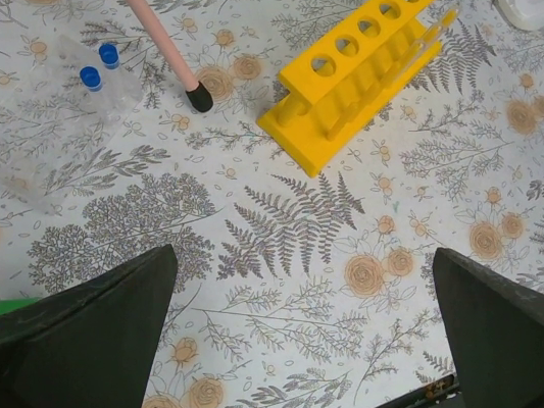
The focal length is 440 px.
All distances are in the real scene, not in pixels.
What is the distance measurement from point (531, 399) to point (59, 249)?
364 millimetres

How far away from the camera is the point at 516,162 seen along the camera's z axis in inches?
19.10

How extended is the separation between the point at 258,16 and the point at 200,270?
0.898 feet

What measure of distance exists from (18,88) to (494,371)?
0.429 metres

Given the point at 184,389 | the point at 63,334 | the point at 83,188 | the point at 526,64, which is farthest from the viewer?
the point at 526,64

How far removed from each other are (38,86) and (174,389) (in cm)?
28.6

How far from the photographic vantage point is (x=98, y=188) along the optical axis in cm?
38.8

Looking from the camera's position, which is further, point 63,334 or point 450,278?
point 450,278

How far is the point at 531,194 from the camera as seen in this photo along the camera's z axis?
0.477 m

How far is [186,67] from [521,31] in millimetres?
442

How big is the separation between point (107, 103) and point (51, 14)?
0.339 feet

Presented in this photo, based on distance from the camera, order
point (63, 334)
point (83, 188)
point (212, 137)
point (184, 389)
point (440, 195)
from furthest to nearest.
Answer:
1. point (440, 195)
2. point (212, 137)
3. point (83, 188)
4. point (184, 389)
5. point (63, 334)

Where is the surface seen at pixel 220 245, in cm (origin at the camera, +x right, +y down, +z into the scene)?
(-4.4, 3.7, 39.5)

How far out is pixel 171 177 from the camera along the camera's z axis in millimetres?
403

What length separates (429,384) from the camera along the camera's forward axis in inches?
15.62

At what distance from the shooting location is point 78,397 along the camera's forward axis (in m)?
0.091

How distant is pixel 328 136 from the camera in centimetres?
42.4

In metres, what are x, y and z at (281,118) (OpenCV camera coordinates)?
(0.009, -0.080, 0.413)

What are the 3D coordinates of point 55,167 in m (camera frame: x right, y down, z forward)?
(-0.182, -0.031, 0.386)

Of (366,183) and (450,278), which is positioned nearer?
(450,278)

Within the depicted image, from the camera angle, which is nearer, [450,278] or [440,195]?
[450,278]

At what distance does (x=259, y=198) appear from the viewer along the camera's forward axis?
0.414m

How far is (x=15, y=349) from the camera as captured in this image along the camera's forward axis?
7.2 centimetres
